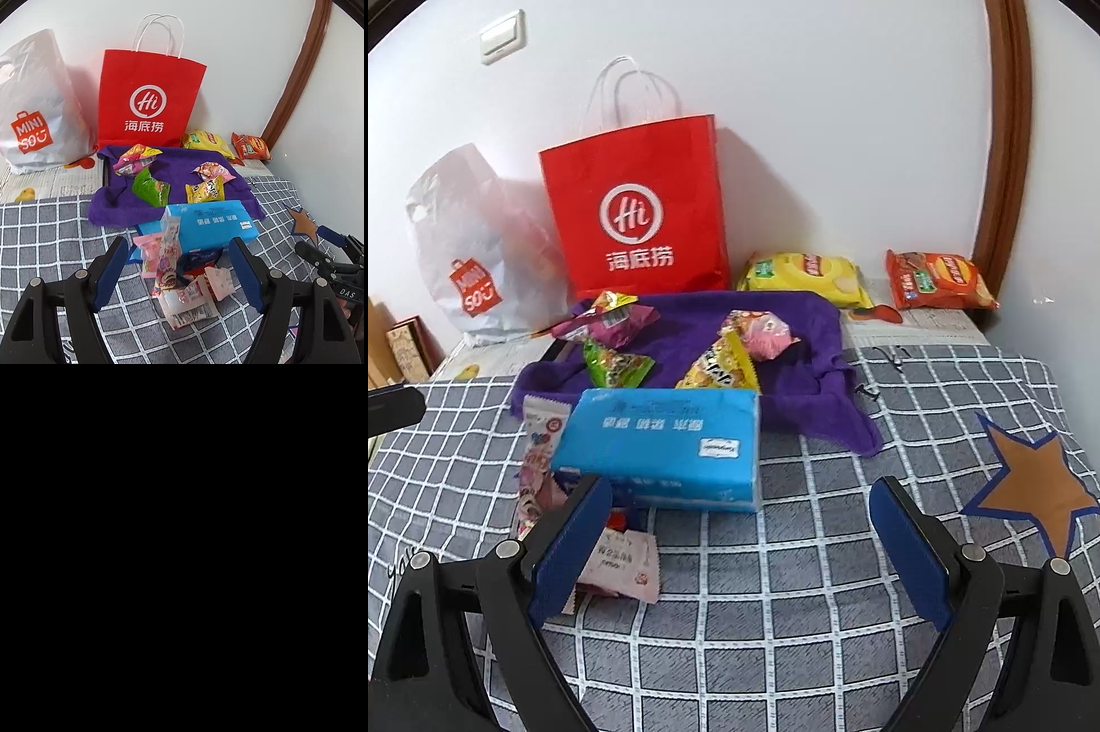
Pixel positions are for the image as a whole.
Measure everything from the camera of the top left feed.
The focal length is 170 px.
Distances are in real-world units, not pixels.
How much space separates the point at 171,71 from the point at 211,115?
11.05 inches

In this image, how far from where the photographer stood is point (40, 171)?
1.044 ft

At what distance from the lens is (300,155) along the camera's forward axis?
0.600 metres

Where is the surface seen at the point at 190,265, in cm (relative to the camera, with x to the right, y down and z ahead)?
(1.3, 12.2, 23.1)

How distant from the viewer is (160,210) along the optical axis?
0.292 meters

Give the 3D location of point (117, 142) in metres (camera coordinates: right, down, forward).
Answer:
(-0.161, -0.101, 0.404)

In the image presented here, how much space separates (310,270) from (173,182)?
1.351ft

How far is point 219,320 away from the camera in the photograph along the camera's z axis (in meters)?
0.188

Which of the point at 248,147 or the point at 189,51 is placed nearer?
the point at 189,51

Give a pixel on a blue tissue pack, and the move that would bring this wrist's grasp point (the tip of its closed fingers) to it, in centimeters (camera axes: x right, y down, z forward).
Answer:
(210, 224), offset (4.7, 2.2, 13.6)

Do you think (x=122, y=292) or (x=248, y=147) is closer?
(x=122, y=292)

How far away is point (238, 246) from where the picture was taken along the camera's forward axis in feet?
0.316

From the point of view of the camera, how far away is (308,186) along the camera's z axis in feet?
1.873

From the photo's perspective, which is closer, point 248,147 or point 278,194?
point 278,194

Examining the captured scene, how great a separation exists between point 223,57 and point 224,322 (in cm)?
64.5

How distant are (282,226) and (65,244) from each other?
484 mm

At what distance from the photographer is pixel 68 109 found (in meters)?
0.276

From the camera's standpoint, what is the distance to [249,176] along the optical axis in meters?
0.537
